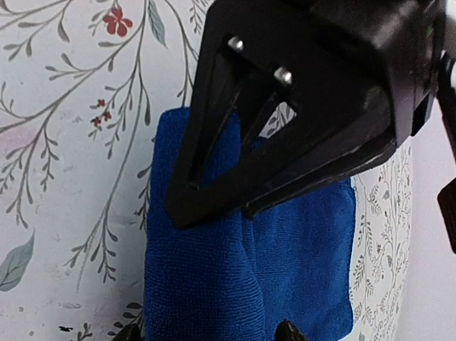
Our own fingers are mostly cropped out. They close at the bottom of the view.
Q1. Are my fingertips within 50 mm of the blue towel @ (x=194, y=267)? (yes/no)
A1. Yes

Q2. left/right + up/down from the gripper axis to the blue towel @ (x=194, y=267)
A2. Left: 4 mm, up: 22 mm

